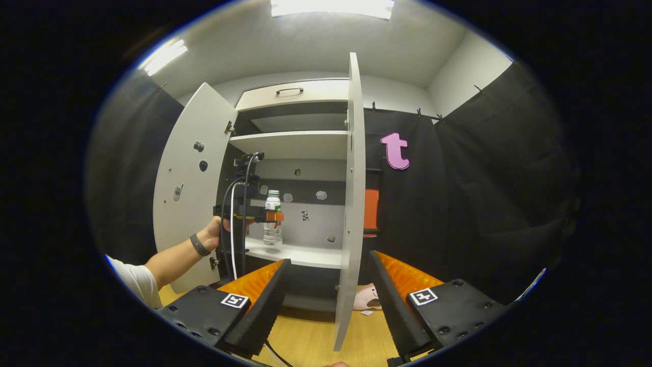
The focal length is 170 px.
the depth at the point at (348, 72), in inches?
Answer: ~68.8 in
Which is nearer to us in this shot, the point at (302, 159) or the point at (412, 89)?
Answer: The point at (302, 159)
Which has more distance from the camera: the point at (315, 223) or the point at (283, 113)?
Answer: The point at (315, 223)
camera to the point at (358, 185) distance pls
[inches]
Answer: ~8.7 in
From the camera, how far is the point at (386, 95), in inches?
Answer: ~66.1 in
